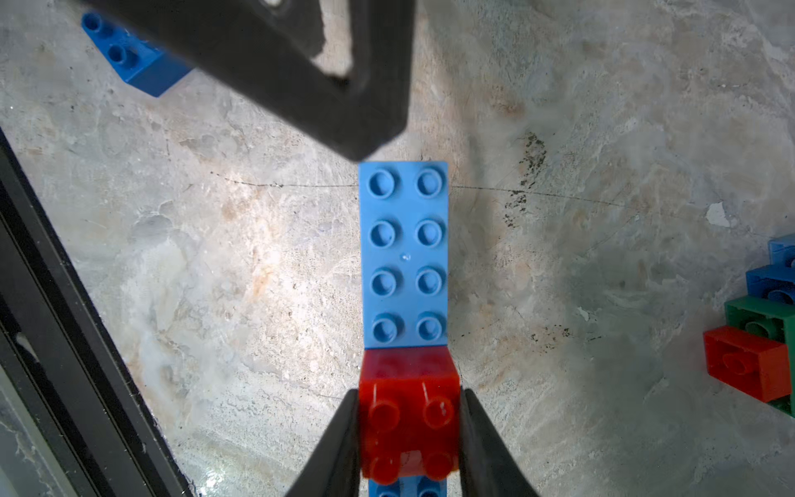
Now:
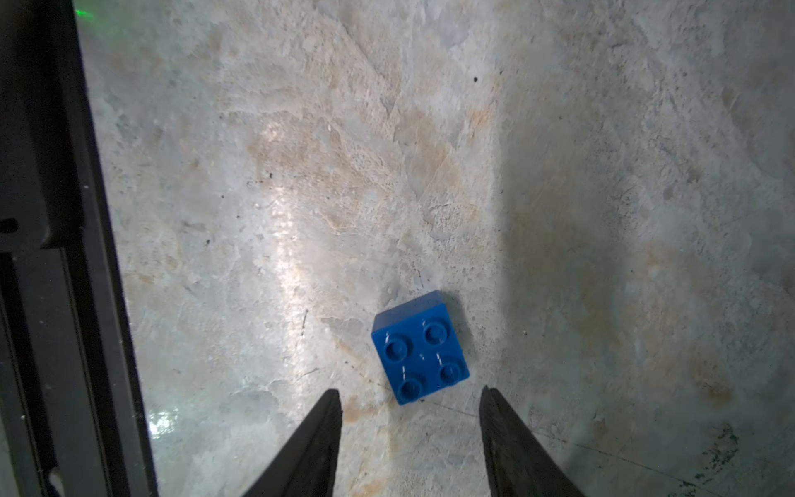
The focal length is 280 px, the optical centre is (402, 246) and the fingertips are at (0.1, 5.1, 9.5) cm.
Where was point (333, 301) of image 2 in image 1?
[184, 126]
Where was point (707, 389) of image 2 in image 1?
[503, 109]
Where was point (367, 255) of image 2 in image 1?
[198, 82]
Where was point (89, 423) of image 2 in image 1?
[28, 280]
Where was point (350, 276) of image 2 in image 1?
[189, 101]
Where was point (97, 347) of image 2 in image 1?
[14, 215]
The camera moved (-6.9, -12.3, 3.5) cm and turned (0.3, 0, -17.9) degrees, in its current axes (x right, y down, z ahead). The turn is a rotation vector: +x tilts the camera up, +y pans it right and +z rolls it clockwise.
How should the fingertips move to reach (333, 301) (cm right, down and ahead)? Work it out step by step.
Match in image 1: (184, 126)
Lens distortion: small
With the camera's turn undone = (184, 126) rotated by (-0.3, 0, 17.9) degrees = (232, 67)
Shift in y = 67 - 301 = -234 px
Pixels from centre = 67 - 246 = -179 px
Depth = (focal length * move down - pixels from centre * move ahead) / shift = (280 * (-12.3) - (-179) * 3.5) / (-234) = (-3444 - (-626.5)) / (-234) = -2817.5 / (-234) = 12.0 cm
Right of the camera ≈ -3.0 cm
Down from the camera ≈ 2.2 cm
Offset = (right, down, depth) - fingertips = (-3.0, 2.2, 12.0) - (0.1, 5.1, 9.5) = (-3.1, -2.9, 2.5) cm
Between the fingers? no
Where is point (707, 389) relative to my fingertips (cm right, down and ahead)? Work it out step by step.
Match in image 1: (503, 109)
Lens distortion: small, but non-square pixels can throw off triangulation
Depth ≈ 14.0 cm
Right of the camera ≈ 15.3 cm
Down from the camera ≈ 6.8 cm
Offset = (right, down, depth) - fingertips = (15.3, 6.8, 14.0) - (0.1, 5.1, 9.5) = (15.2, 1.7, 4.5) cm
Between the fingers? no
